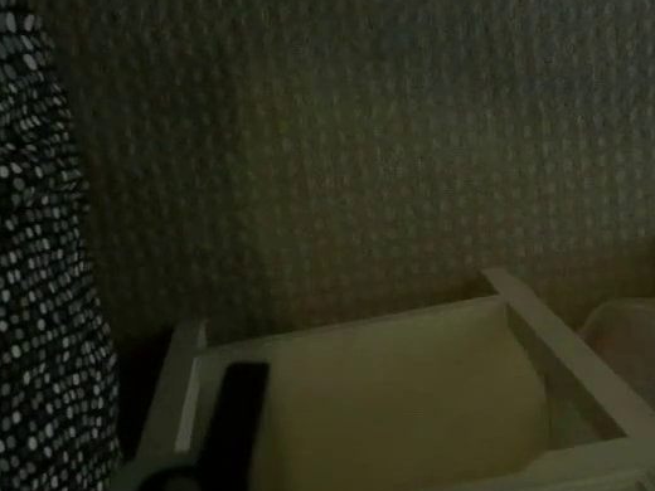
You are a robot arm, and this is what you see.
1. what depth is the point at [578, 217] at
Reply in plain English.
The point at [578, 217] is at a depth of 97.5 cm.
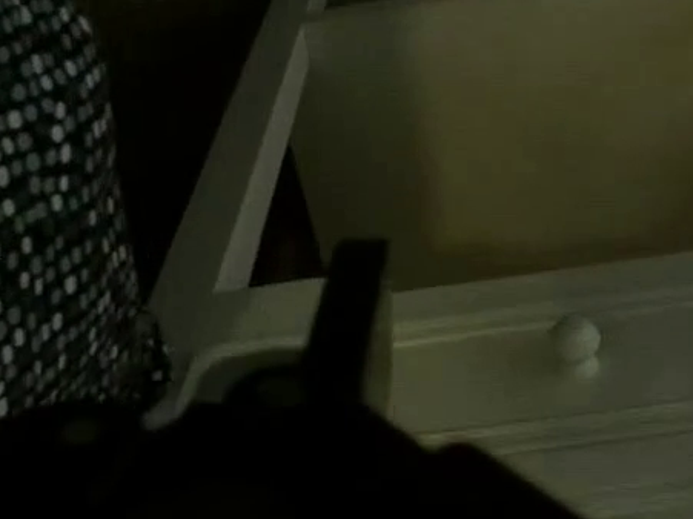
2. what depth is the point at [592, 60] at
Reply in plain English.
The point at [592, 60] is at a depth of 74.2 cm.
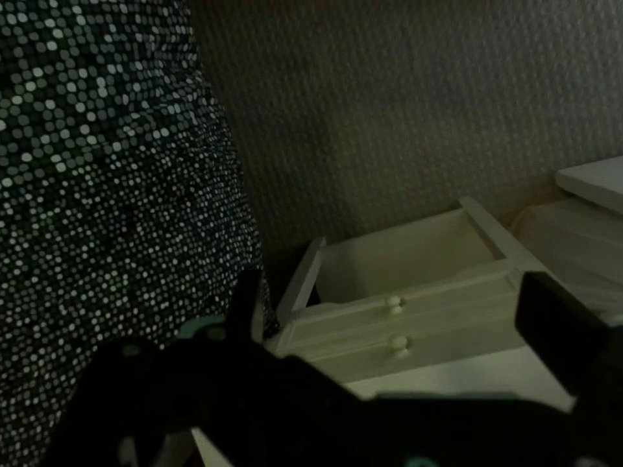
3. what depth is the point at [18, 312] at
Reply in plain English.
The point at [18, 312] is at a depth of 39.5 cm.
